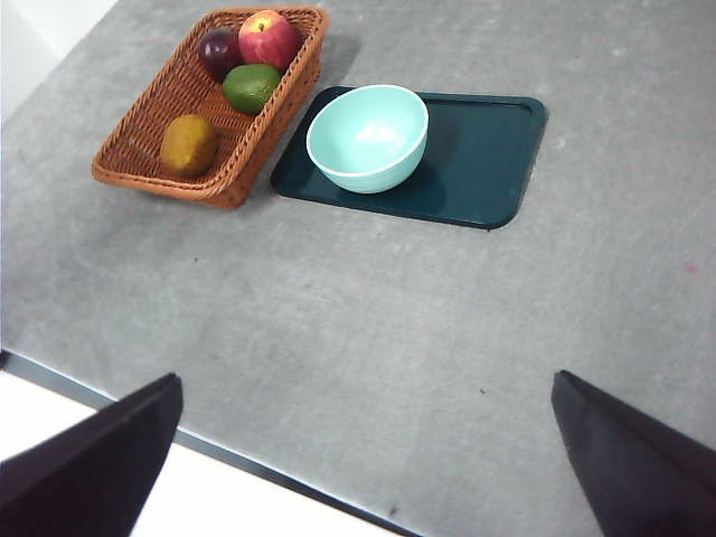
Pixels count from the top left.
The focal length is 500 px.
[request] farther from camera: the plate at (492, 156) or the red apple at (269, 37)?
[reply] Seen from the camera, of the plate at (492, 156) and the red apple at (269, 37) the further one is the red apple.
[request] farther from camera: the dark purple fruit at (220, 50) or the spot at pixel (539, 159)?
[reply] Seen from the camera, of the dark purple fruit at (220, 50) and the spot at pixel (539, 159) the further one is the dark purple fruit at (220, 50).
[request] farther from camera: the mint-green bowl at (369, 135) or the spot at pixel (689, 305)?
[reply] Seen from the camera, of the mint-green bowl at (369, 135) and the spot at pixel (689, 305) the further one is the mint-green bowl at (369, 135).
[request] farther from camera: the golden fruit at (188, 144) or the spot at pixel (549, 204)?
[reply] Seen from the camera, of the golden fruit at (188, 144) and the spot at pixel (549, 204) the further one is the golden fruit at (188, 144).
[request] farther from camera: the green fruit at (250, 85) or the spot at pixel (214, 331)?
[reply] Seen from the camera, of the green fruit at (250, 85) and the spot at pixel (214, 331) the further one is the green fruit at (250, 85).
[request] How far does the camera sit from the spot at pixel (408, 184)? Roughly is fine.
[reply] From the lens, the spot at pixel (408, 184) is about 0.51 m away.
